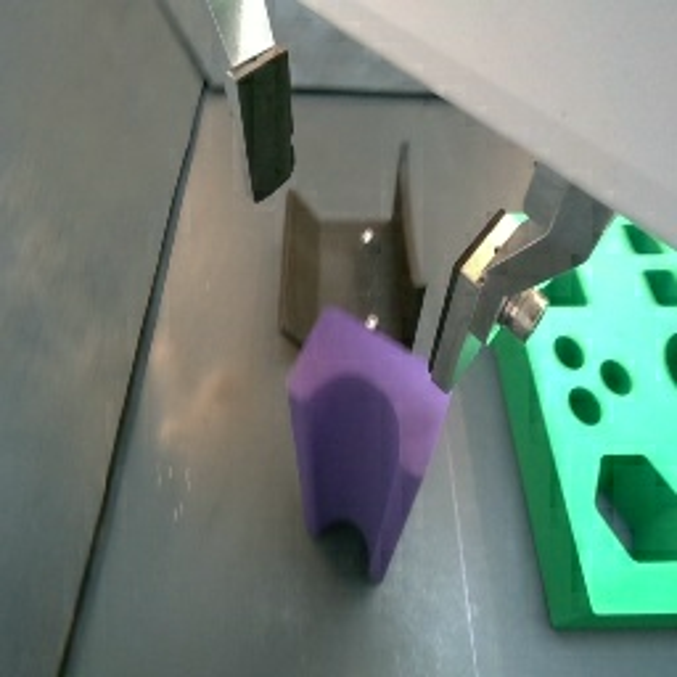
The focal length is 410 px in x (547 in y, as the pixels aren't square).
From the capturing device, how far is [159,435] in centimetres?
31.4

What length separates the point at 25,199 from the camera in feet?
1.003

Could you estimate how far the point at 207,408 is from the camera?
324 mm

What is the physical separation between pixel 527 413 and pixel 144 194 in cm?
35.9

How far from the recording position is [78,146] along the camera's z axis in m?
0.351

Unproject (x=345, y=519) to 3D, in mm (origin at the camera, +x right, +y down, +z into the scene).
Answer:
(10, 94, 284)

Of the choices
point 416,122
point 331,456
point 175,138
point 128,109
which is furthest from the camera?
point 416,122

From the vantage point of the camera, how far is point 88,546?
270 mm

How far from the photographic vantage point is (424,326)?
359mm

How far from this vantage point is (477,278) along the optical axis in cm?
10.9

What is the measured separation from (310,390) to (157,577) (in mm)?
182

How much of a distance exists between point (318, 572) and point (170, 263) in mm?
250

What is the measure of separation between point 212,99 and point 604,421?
0.475m

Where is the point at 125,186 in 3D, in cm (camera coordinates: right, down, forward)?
(-18.8, -10.4, 37.5)

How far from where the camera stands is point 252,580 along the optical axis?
27.1cm

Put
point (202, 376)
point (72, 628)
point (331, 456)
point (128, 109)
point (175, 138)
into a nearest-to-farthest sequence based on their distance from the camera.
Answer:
1. point (331, 456)
2. point (72, 628)
3. point (202, 376)
4. point (128, 109)
5. point (175, 138)

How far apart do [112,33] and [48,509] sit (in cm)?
35.8

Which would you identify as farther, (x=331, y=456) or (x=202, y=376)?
(x=202, y=376)

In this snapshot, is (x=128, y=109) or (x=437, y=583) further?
(x=128, y=109)

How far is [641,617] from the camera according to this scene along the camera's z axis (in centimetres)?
22.3

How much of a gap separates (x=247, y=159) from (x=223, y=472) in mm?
200

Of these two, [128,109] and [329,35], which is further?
[329,35]

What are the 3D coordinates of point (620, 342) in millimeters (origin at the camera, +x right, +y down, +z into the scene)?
(207, 2, 292)
